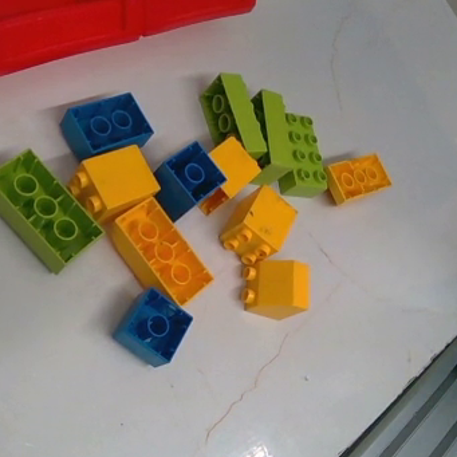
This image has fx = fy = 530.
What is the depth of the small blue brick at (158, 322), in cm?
29.0
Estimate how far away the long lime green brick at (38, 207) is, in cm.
28.1
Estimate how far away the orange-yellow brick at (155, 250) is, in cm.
31.6
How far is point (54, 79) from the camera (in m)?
0.344
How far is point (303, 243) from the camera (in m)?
0.402
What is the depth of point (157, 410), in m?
0.300
